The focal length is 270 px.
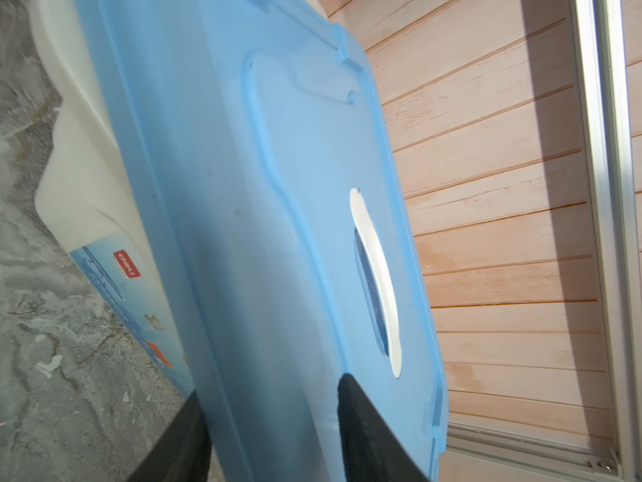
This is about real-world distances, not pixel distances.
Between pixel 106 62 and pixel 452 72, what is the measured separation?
1.448 ft

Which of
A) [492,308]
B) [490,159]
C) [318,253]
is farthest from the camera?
[492,308]

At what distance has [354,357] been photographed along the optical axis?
0.141 m

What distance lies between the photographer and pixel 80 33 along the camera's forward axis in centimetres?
6.0

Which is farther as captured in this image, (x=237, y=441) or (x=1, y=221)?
(x=1, y=221)

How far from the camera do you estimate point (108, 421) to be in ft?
0.592

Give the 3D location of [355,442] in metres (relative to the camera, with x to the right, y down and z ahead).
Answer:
(0.008, 0.051, 0.076)

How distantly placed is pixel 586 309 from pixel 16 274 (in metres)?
0.665

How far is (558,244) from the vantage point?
444 mm

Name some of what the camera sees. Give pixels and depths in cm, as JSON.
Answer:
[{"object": "blue lid", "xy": [264, 209], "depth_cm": 9.3}]

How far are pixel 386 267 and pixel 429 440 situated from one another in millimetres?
148

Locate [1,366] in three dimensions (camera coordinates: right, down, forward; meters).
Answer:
(-0.195, 0.073, 0.135)

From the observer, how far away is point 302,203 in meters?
0.116

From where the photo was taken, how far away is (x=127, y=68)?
6.0 cm

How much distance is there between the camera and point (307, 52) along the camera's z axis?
14.7 cm

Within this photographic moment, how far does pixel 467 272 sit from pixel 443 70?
0.976 feet

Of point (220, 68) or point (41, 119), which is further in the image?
point (41, 119)

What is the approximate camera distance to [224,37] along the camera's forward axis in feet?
0.287
